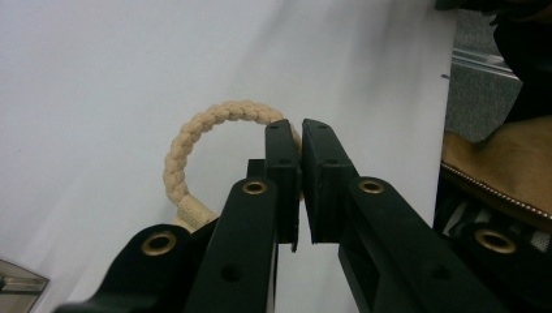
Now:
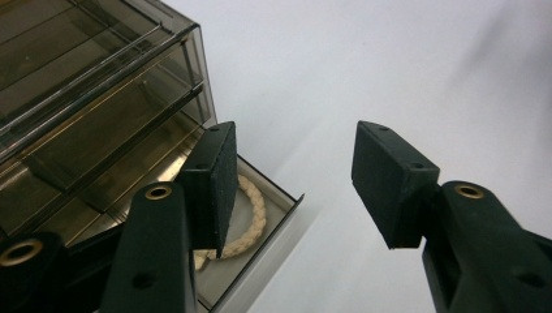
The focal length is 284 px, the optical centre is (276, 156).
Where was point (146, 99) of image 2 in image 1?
out of view
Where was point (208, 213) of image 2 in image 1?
on the gripper
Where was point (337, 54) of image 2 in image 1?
[116, 73]
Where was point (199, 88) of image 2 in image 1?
out of view
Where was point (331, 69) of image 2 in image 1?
[107, 94]
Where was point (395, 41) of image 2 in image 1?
[183, 38]
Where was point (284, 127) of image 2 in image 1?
[45, 182]
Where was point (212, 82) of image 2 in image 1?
out of view
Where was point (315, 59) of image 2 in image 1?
[89, 87]
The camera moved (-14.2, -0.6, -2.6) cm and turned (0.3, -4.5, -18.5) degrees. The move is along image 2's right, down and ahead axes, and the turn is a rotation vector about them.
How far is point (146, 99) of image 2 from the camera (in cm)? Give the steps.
In image 1: out of view, so can't triangulate
Depth by eye ≈ 12.1 cm
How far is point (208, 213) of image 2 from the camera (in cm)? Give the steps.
In image 1: it moves with the camera, so can't triangulate
Depth by eye ≈ 7.8 cm
